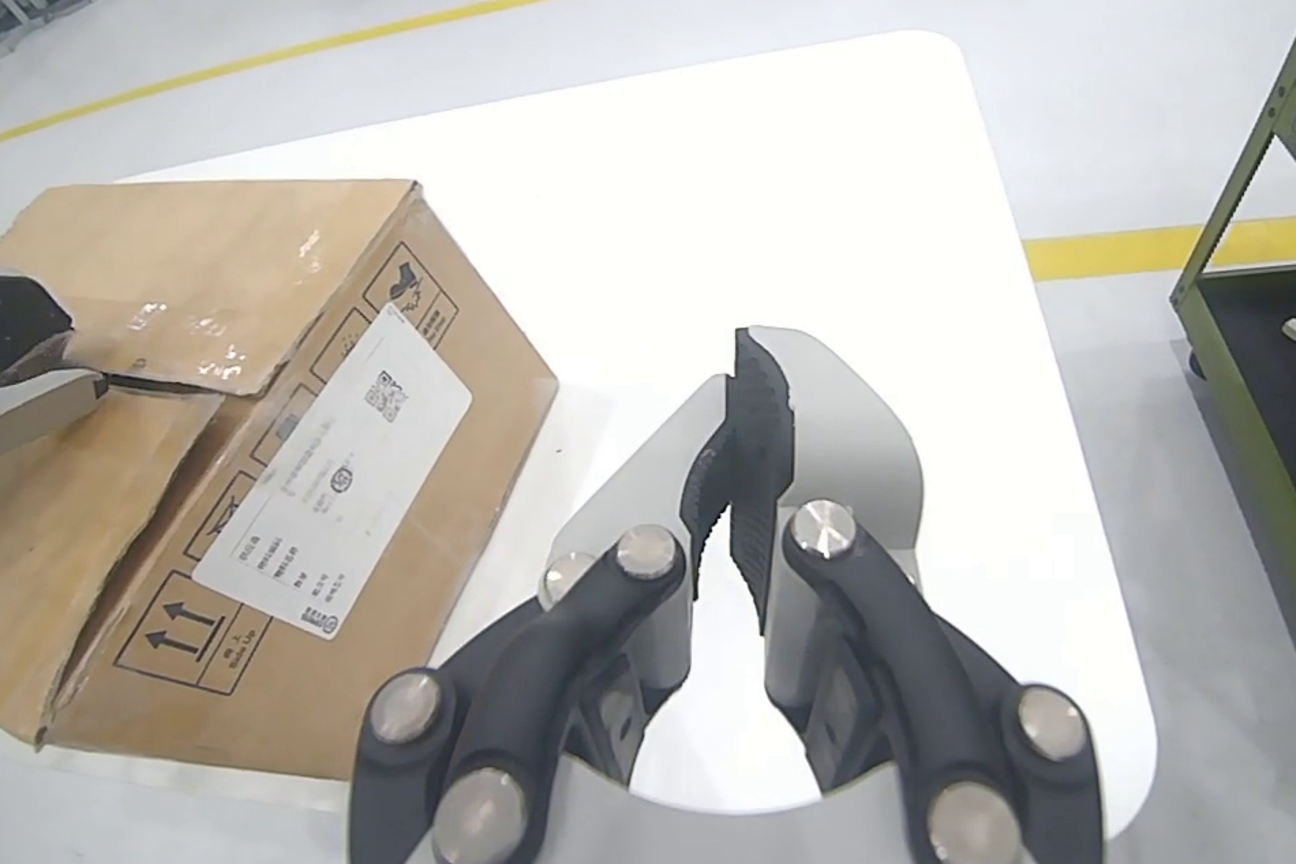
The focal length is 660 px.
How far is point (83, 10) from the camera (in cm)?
350.6
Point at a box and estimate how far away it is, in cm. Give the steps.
Pixel: (302, 448)
Opposite edges: (127, 751), (317, 181)
Span in the image = √((317 − 127)² + (751 − 181)²) = 601 px
Physical span ≈ 23.8 cm
Distance = focal length × physical span ÷ span in the image = 660 × 23.8 ÷ 601 = 26.1 cm
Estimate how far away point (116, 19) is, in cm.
321.7
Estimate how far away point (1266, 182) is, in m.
1.165
